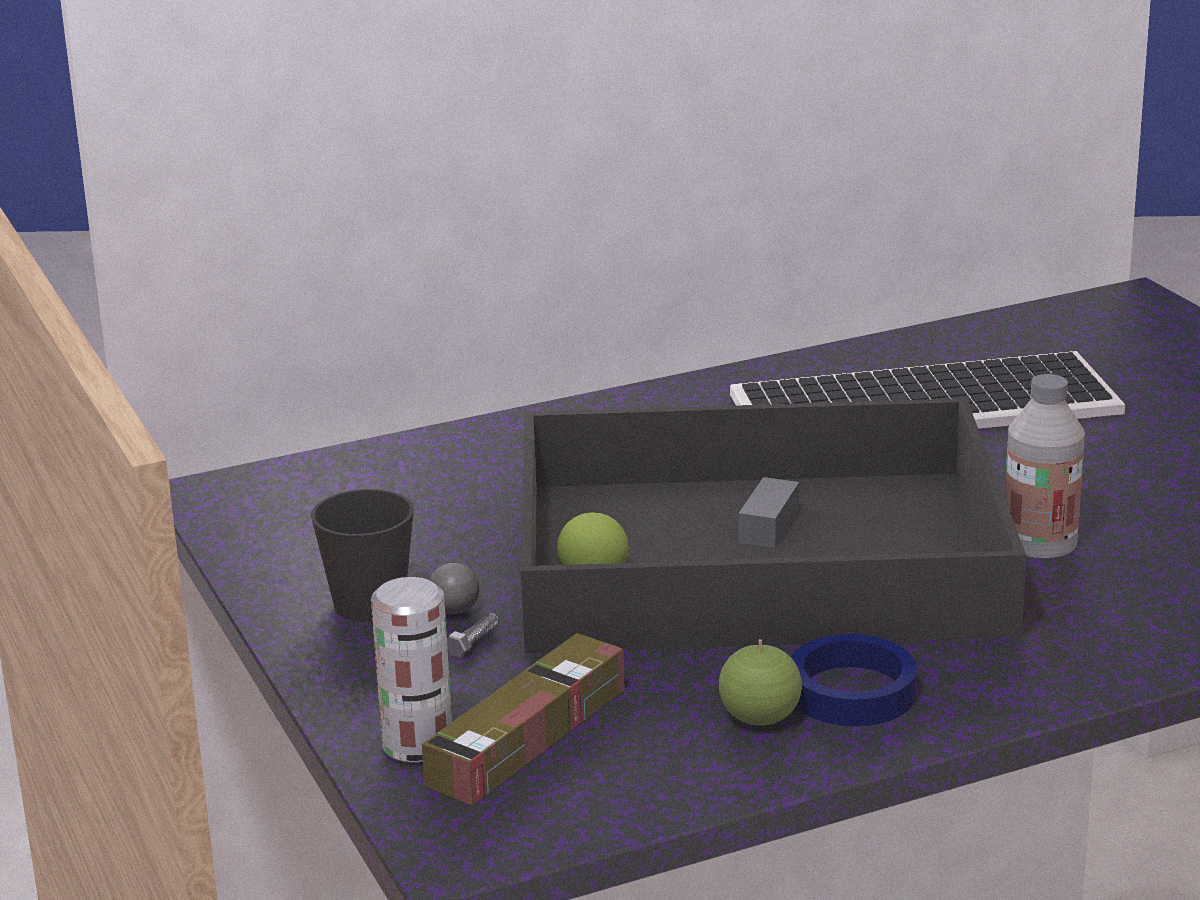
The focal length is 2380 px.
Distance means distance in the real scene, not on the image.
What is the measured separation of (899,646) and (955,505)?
29.2 cm

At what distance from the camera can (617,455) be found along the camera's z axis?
2166 mm

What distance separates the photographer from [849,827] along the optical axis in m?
2.811

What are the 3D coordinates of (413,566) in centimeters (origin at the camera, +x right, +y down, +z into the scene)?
(-16.1, 10.0, 205.3)

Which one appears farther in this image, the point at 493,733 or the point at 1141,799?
the point at 1141,799

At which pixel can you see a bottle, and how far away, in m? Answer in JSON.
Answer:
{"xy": [1045, 470], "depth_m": 2.002}

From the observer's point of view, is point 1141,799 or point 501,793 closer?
point 501,793

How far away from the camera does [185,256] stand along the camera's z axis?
218.8cm

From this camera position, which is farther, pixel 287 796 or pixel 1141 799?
pixel 1141 799

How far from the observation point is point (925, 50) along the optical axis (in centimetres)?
243.1

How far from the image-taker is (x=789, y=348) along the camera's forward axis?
8.223ft

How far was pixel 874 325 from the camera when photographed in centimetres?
254.0

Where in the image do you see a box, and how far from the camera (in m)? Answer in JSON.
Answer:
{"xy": [522, 718], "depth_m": 1.756}

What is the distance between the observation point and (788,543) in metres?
2.067

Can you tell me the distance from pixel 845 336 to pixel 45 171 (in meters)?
3.227

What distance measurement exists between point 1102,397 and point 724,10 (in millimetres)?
523

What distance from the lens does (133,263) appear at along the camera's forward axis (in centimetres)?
217.0

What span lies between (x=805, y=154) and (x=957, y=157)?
0.184m

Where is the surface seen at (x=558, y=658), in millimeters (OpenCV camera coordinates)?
(-32, 160, 1833)
